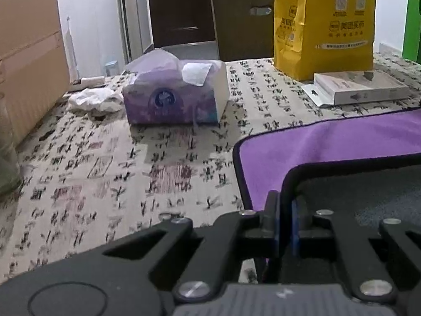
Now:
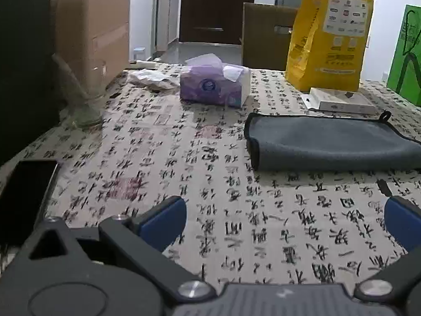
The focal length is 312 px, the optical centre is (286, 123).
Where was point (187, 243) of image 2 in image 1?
out of view
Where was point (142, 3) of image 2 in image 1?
[108, 14]
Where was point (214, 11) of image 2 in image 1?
[186, 10]
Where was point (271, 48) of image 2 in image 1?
[251, 35]
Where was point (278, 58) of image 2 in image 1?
[262, 46]
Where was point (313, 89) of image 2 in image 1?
[318, 76]
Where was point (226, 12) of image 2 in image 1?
[197, 9]
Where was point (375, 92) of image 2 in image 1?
[394, 66]
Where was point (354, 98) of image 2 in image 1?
[376, 79]
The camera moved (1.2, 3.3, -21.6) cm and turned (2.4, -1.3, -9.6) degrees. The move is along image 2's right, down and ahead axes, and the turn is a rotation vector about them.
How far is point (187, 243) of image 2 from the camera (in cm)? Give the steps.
In image 1: out of view, so can't triangulate
Depth: about 28.3 cm
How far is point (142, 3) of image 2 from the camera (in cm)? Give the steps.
In image 1: (108, 14)
Lens distortion: too large to triangulate
Depth: about 285.0 cm
